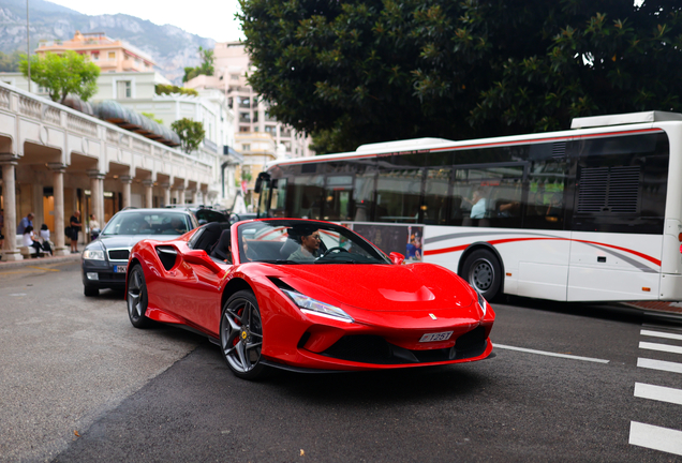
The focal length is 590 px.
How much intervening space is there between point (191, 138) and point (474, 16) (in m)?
49.6

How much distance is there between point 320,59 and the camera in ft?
51.0

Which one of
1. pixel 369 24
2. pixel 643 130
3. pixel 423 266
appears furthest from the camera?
pixel 369 24

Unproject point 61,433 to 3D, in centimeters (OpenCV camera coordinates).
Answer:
(-165, 119, 349)

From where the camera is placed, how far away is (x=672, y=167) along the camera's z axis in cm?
796

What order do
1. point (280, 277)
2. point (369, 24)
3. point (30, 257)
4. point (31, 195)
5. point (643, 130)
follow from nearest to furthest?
point (280, 277) < point (643, 130) < point (369, 24) < point (30, 257) < point (31, 195)

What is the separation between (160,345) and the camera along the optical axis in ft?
19.7

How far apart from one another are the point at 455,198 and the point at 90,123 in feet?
69.2

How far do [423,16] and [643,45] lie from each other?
4.66 m

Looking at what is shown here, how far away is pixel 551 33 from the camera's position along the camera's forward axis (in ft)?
42.2

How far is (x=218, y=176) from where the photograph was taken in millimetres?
77688

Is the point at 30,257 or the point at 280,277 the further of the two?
the point at 30,257

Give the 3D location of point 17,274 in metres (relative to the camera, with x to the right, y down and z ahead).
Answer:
(-8.56, 1.15, 15.66)

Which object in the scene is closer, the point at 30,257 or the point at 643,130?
the point at 643,130

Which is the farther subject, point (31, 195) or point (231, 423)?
point (31, 195)

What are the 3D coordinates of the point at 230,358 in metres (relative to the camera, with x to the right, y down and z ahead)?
(-0.90, 1.03, 4.80)

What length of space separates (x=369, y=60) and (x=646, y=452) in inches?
514

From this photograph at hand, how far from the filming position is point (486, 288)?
33.8 ft

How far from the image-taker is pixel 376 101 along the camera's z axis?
52.0 ft

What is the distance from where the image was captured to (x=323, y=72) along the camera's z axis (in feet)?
55.1

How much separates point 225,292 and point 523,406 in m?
2.48

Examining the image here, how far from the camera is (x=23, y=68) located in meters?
47.8

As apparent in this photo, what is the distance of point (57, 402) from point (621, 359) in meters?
4.96
